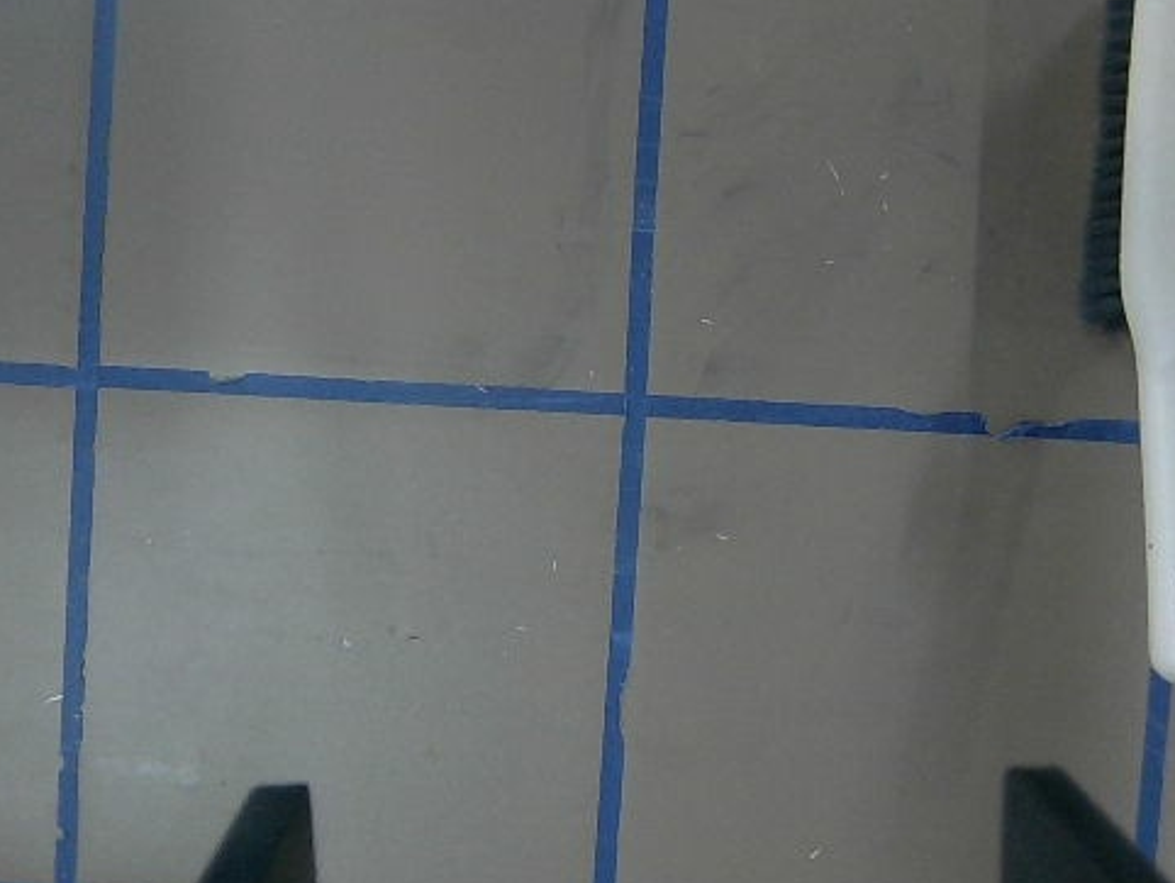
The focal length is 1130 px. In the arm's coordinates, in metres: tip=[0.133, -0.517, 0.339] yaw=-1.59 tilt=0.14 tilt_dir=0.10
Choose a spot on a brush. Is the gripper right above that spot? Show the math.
Brush: pixel (1159, 184)
Going straight down, the gripper lands at: (614, 549)
Offset right in the picture: about 0.212 m
Offset up in the picture: about 0.144 m
Picture right, in the arm's axes = (cos(yaw), sin(yaw)) = (cos(-1.59), sin(-1.59)) = (-0.019, -1.000)
Picture up, in the arm's axes = (-sin(yaw), cos(yaw)) = (1.000, -0.019)
Move = offset right * picture right + offset up * picture up = 0.212 * (-0.019, -1.000) + 0.144 * (1.000, -0.019) = (0.140, -0.215) m
New position = tip + move = (0.133, -0.517) + (0.140, -0.215) = (0.273, -0.732) m
Length of the move = sqrt(0.140^2 + (-0.215)^2) = 0.257 m
Lined up (within 0.02 m)? 0.257 >= 0.02, so no
